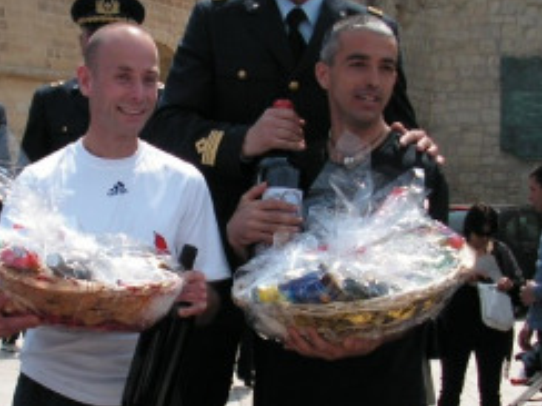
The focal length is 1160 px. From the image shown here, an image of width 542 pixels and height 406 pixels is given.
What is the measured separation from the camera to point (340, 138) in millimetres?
3599

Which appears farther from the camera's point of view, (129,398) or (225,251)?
(225,251)

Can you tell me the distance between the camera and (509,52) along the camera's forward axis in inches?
1048

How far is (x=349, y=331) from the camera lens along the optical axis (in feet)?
9.95

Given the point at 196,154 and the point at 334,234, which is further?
the point at 196,154

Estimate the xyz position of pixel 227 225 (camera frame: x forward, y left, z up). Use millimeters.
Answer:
(3643, 136, -70)

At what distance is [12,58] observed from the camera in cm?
3018

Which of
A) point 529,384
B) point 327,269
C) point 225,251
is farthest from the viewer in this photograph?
point 529,384

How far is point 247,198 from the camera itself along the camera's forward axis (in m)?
3.43

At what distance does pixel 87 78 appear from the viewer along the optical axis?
3.56 metres

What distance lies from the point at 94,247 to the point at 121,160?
0.52 m

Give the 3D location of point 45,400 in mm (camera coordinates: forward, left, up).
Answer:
(3200, 630, -553)

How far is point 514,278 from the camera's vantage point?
8.67 meters

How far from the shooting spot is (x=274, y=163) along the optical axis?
3.49 m

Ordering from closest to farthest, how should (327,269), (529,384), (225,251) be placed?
(327,269) → (225,251) → (529,384)

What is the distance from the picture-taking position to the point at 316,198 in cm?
349

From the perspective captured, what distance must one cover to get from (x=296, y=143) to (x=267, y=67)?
1.72 feet

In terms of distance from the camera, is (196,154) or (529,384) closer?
(196,154)

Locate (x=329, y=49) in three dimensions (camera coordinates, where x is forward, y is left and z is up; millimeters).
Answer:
(3623, -178, 468)

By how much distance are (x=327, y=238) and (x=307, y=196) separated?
36 cm

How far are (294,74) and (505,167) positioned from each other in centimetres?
2340

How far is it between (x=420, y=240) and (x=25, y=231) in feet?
3.54

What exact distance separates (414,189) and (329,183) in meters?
0.26
